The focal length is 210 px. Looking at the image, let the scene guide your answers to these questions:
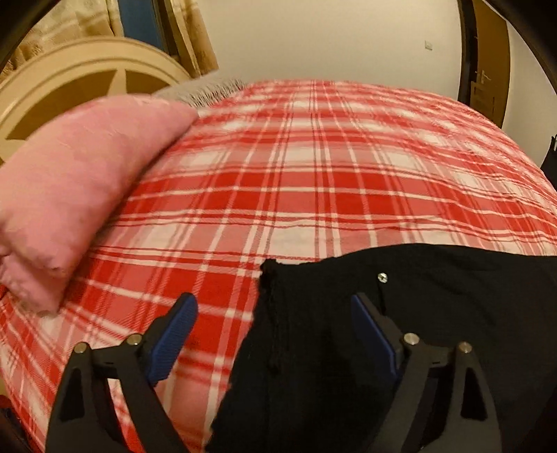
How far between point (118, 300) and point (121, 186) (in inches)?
7.10

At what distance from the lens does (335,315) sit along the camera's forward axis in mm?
147

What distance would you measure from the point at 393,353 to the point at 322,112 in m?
0.539

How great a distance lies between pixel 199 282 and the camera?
18.7cm

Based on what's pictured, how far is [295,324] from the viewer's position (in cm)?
14.6

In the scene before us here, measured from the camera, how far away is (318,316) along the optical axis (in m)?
0.148

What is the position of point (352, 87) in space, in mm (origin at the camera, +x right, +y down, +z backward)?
(341, -636, -695)

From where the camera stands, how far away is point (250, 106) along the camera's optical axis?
0.554 m

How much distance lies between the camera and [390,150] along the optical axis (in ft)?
1.015

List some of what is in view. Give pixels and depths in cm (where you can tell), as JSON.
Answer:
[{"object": "red-and-white plaid sheet", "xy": [296, 181], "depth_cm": 27.1}, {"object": "cream round headboard", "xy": [87, 70]}, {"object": "rolled pink blanket", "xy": [76, 194]}, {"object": "small silver rivet", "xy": [383, 276], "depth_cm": 16.0}, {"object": "black pants", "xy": [434, 330], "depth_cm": 12.0}]

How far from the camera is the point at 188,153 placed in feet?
1.212

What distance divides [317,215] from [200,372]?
190 millimetres

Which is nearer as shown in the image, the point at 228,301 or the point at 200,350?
the point at 200,350

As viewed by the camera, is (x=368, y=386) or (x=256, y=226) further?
(x=256, y=226)

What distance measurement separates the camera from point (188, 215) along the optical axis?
253 millimetres

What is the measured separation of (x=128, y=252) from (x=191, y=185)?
134 millimetres

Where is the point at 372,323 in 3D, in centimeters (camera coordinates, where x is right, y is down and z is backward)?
(4.6, 3.9, -8.4)

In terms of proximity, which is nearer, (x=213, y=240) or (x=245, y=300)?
(x=245, y=300)
